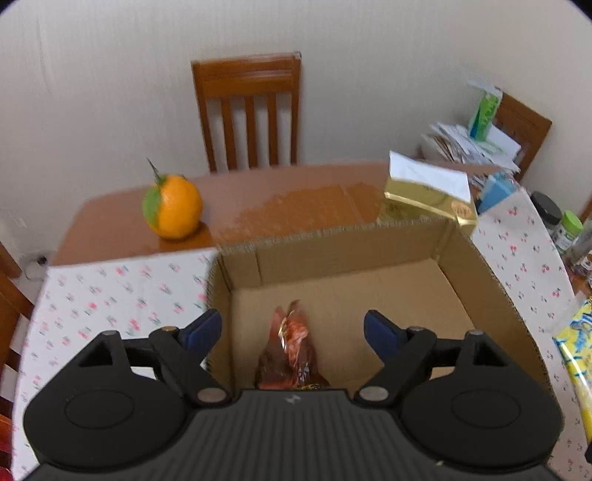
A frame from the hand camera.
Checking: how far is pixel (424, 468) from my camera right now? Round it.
about 0.03 m
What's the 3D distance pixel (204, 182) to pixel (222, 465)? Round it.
about 0.45 m
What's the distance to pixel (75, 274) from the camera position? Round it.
about 0.30 m
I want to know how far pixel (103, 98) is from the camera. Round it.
about 0.77 m
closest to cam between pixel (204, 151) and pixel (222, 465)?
pixel (222, 465)
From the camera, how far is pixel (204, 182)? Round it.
about 0.44 m
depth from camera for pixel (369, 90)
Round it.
about 0.97 m
